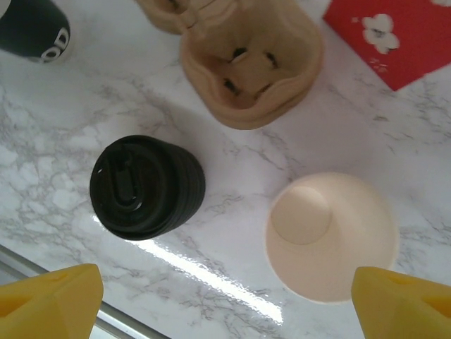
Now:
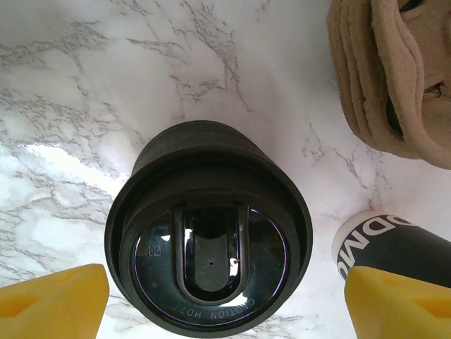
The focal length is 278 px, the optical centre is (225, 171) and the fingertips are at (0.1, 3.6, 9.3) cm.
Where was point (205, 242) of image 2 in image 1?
[119, 173]
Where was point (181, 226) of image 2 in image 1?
[109, 167]
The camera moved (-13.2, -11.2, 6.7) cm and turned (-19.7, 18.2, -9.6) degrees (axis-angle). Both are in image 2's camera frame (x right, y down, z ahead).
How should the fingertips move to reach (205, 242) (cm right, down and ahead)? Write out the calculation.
In image 1: (119, 173)
Lens distortion: small
With the camera's turn undone = (119, 173) rotated by (19.7, -18.2, 9.6) degrees = (-5, 30)
Parallax in y = 30 - 242 = -212 px
Pixels from centre = 30 - 171 = -141 px
Depth = (focal length · move down - pixels from centre · move ahead) / parallax = (278 · (-11.2) - (-141) · 6.7) / (-212) = (-3113.6 - (-944.7)) / (-212) = -2168.9 / (-212) = 10.2 cm
Right of the camera = (x - centre x) · depth / focal length = (205 - 225) · 10.2 / 278 = -0.7 cm
Down from the camera = (y - centre y) · depth / focal length = (242 - 171) · 10.2 / 278 = 2.6 cm
Offset = (right, down, depth) - fingertips = (-0.7, 2.6, 10.2) - (0.1, 3.6, 9.3) = (-0.8, -1.0, 0.9) cm
Between the fingers? maybe
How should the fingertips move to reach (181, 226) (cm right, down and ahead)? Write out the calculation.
In image 1: (109, 167)
Lens distortion: small
With the camera's turn undone = (109, 167) rotated by (19.7, -18.2, 9.6) degrees = (-21, 17)
Parallax in y = 17 - 226 = -209 px
Pixels from centre = 17 - 171 = -154 px
Depth = (focal length · move down - pixels from centre · move ahead) / parallax = (278 · (-11.2) - (-154) · 6.7) / (-209) = (-3113.6 - (-1031.8)) / (-209) = -2081.8 / (-209) = 10.0 cm
Right of the camera = (x - centre x) · depth / focal length = (181 - 225) · 10.0 / 278 = -1.6 cm
Down from the camera = (y - centre y) · depth / focal length = (226 - 171) · 10.0 / 278 = 2.0 cm
Offset = (right, down, depth) - fingertips = (-1.6, 2.0, 10.0) - (0.1, 3.6, 9.3) = (-1.7, -1.6, 0.7) cm
Between the fingers? maybe
